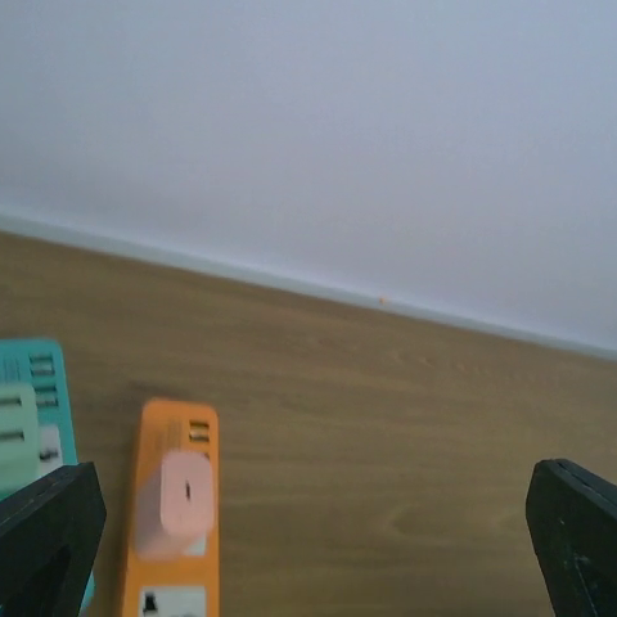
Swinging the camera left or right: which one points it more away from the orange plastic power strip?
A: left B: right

B

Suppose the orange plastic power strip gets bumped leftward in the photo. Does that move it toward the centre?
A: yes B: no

B

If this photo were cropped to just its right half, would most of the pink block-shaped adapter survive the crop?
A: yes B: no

B

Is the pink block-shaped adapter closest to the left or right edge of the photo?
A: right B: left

B

